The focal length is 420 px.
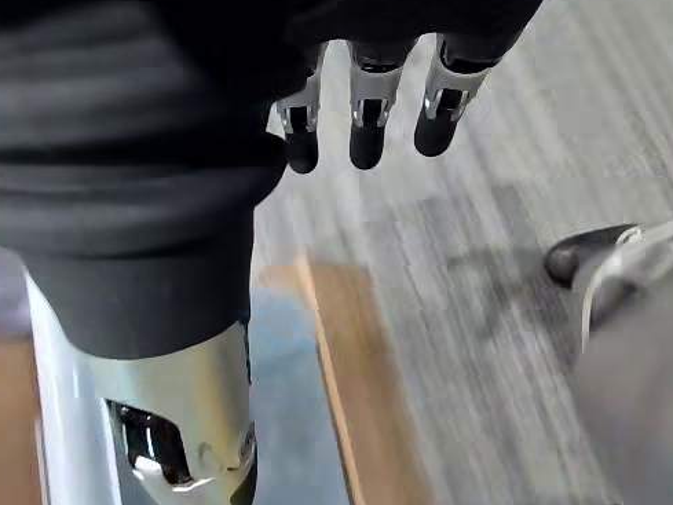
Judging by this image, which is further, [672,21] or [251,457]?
[672,21]

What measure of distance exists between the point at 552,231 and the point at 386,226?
8.74 inches

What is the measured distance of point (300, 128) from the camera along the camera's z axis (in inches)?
6.38

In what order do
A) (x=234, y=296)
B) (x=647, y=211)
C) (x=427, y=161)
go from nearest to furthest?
(x=234, y=296) → (x=647, y=211) → (x=427, y=161)

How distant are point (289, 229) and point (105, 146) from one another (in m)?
0.69

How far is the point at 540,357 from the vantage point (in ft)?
1.84

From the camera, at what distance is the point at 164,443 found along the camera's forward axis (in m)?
0.06

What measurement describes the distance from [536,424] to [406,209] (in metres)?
0.34

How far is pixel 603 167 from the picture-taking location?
559 mm

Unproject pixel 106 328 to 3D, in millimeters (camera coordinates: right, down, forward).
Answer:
(-32, 10, 55)

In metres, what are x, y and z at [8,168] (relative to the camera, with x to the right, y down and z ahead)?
(-0.037, -0.010, 0.045)

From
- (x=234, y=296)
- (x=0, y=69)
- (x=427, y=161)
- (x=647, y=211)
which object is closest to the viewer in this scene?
(x=0, y=69)

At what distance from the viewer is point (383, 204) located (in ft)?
2.18

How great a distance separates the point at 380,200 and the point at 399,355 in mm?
240

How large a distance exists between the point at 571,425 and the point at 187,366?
1.992ft

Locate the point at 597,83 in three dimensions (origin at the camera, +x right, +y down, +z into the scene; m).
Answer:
(0.335, -0.218, 0.571)

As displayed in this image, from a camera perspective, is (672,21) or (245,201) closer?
(245,201)

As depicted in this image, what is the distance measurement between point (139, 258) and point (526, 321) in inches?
23.45

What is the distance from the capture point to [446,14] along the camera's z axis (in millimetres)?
74

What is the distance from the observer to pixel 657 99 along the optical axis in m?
0.55

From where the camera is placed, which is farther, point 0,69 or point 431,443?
point 431,443

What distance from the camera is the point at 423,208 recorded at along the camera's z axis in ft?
2.10

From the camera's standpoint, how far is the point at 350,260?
0.68 metres
